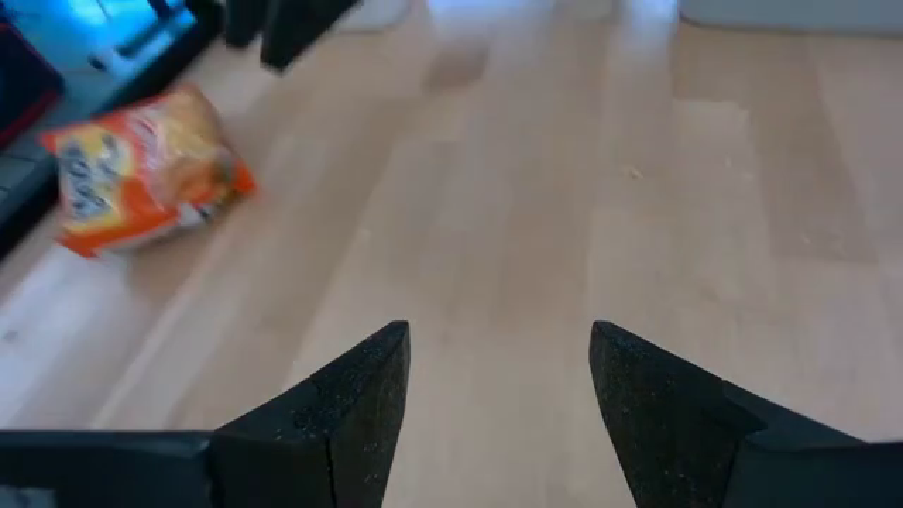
Operator: What's the remaining forward stroke to the orange packet? Reply in plain English.
Robot: The approach depth from the fingertips to the orange packet is about 7.9in.
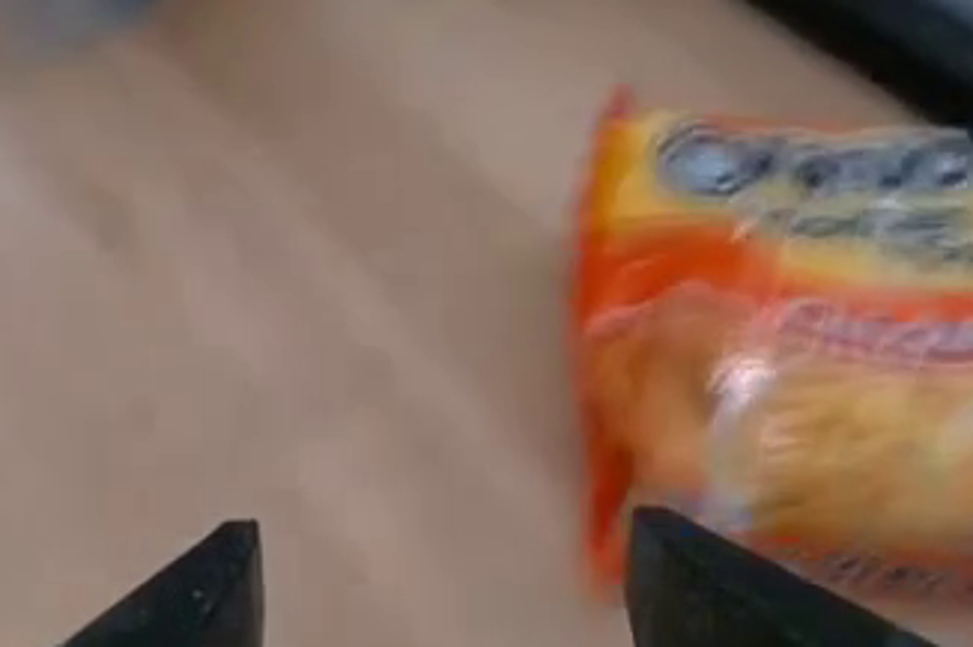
Operator: What's the remaining forward stroke to the orange packet? Reply in plain English.
Robot: The approach depth from the fingertips to the orange packet is about 3.2in.
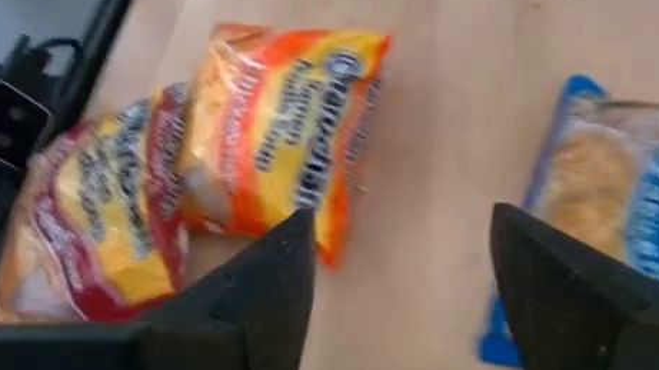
Operator: What's the remaining forward stroke to the orange packet seen at (280, 133)? Reply in plain English.
Robot: The approach depth from the fingertips to the orange packet seen at (280, 133) is about 4.5in.
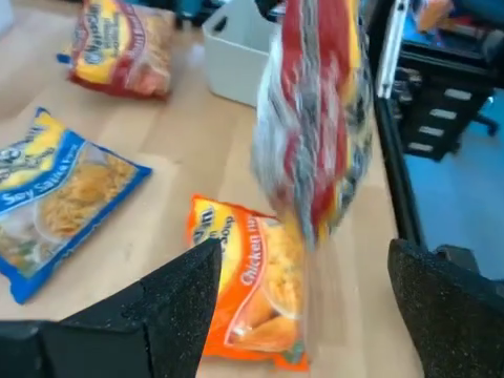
Operator: What's the remaining forward stroke to the red packet seen at (312, 116)? Reply in plain English.
Robot: The approach depth from the fingertips to the red packet seen at (312, 116) is about 1.7in.
